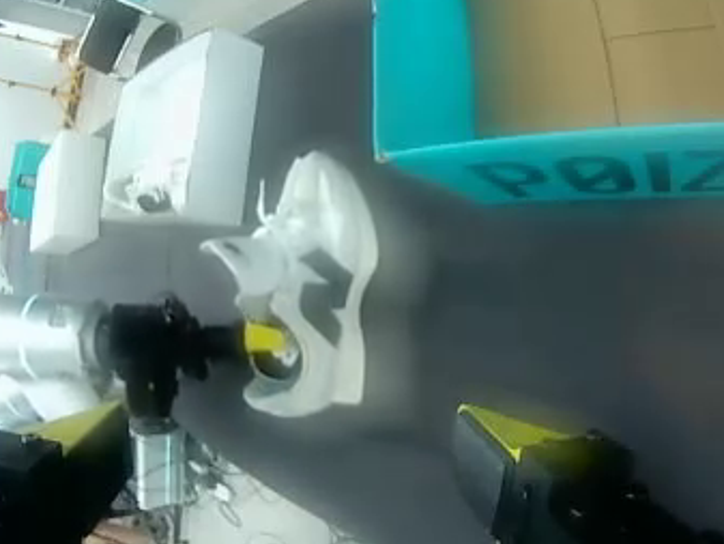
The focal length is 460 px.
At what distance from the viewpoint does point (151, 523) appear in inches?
92.75

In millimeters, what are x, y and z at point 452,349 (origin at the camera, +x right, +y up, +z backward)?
(87, -74, -423)

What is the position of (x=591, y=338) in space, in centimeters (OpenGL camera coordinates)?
(19.1, -5.6, -33.9)

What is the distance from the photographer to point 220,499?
1918 mm

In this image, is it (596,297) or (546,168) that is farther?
(596,297)

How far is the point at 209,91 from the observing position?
1.879 ft

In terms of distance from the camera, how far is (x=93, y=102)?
11.623 feet

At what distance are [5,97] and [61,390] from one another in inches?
176.19

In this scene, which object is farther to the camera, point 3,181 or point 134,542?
point 3,181

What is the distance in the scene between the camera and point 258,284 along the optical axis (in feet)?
1.32

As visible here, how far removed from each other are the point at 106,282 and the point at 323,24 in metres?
0.85

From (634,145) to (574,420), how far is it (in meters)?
0.24

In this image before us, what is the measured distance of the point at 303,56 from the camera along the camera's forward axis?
0.58 metres

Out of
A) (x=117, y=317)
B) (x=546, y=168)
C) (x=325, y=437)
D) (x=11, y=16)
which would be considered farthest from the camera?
(x=11, y=16)

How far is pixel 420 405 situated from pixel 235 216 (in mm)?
380

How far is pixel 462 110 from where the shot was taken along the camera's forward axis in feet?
1.27

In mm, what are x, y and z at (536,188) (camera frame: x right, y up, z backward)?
(133, 61, -322)

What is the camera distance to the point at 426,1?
0.34 m

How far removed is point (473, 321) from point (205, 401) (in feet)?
1.58

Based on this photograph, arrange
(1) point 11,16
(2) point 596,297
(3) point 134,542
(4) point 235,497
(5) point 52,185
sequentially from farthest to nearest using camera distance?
1. (1) point 11,16
2. (3) point 134,542
3. (4) point 235,497
4. (5) point 52,185
5. (2) point 596,297

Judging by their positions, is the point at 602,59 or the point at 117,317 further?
the point at 117,317

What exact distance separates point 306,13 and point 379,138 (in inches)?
16.35

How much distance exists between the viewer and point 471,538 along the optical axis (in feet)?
1.27
